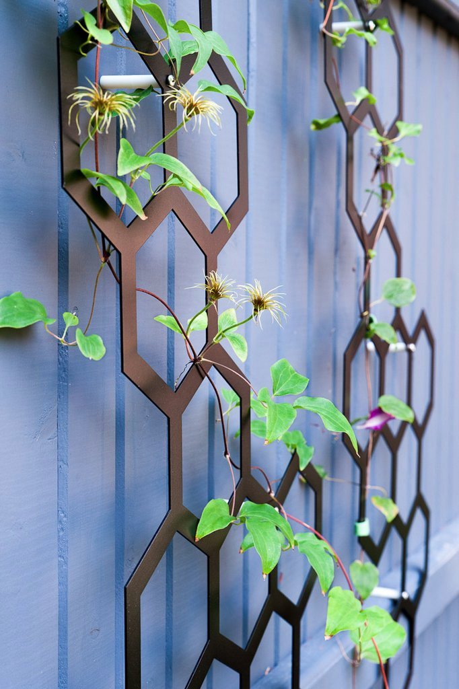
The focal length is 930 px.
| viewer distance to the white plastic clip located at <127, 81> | 78.2 centimeters. |
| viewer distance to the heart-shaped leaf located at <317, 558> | 88.1 centimeters. |
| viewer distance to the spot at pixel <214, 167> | 94.7 centimeters. |
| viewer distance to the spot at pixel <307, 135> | 109.0 centimeters. |
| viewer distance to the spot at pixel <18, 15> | 75.3 centimeters. |
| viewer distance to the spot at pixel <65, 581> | 81.0 centimeters. |
